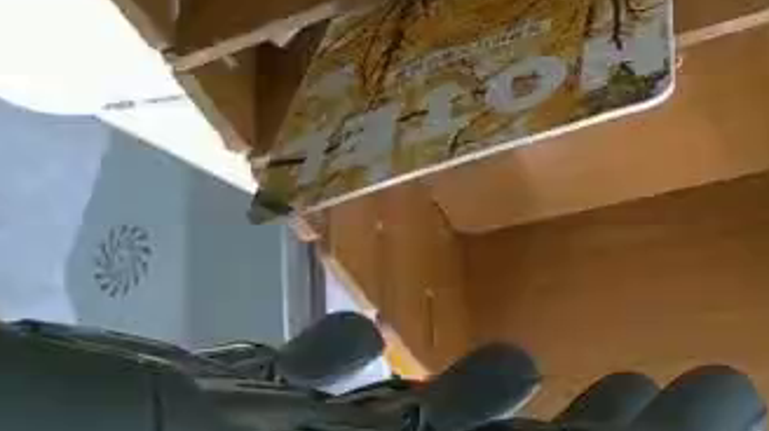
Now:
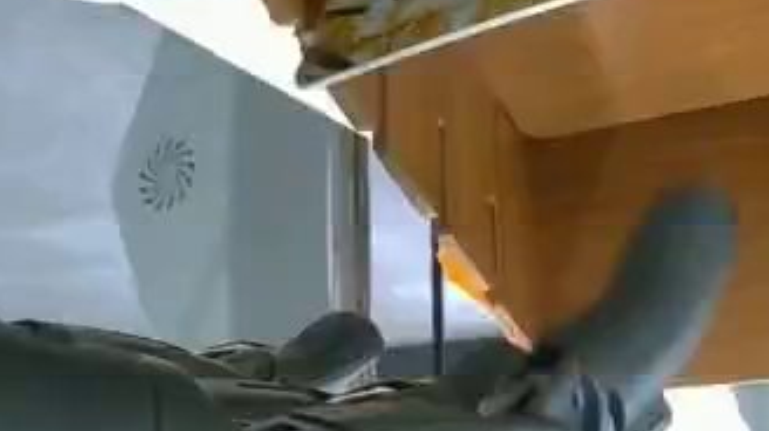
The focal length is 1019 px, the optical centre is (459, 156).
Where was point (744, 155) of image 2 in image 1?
[652, 246]
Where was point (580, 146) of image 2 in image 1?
[507, 240]
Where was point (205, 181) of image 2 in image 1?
[160, 266]
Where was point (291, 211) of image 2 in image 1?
[248, 294]
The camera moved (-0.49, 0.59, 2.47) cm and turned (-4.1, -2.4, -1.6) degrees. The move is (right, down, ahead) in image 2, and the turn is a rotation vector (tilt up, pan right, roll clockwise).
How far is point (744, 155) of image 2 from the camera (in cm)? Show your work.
Match in image 1: (652, 246)
Lens distortion: small
With the camera's turn undone = (652, 246) rotated by (4.1, 2.4, 1.6) degrees = (694, 179)
Parallax in x = 694 - 744 = -50 px
Pixels from centre = 694 - 459 = 235 px
Depth = (focal length * move right - pixels from centre * move ahead) / parallax = (1019 * (-0.49) - 235 * 2.47) / (-50) = (-499.31 - 580.45) / (-50) = -1079.76 / (-50) = 21.6 cm
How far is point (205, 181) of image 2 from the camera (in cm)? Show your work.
Match in image 1: (160, 266)
Lens distortion: small
With the camera's turn undone = (160, 266) rotated by (4.1, 2.4, 1.6) degrees = (205, 184)
Parallax in y = 184 - 181 = 3 px, too small to triangulate
Depth by eye ~ 120.5 cm
